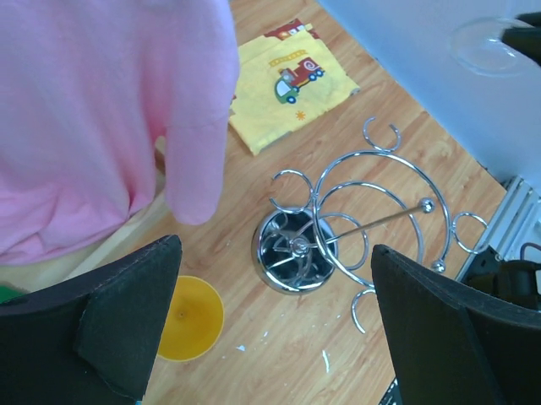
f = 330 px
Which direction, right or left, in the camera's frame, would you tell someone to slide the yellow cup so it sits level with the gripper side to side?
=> Right
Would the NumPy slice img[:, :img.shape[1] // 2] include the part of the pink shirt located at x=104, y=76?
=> Yes
